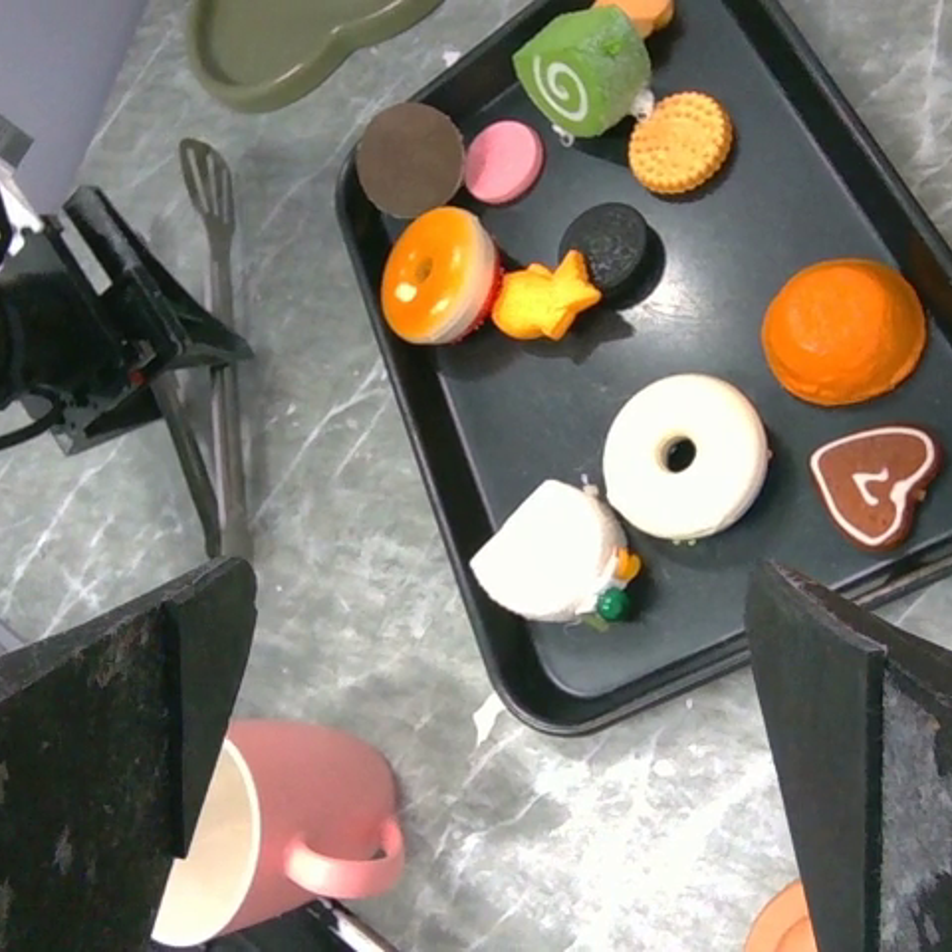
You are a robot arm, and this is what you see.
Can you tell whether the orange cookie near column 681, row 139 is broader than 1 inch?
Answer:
Yes.
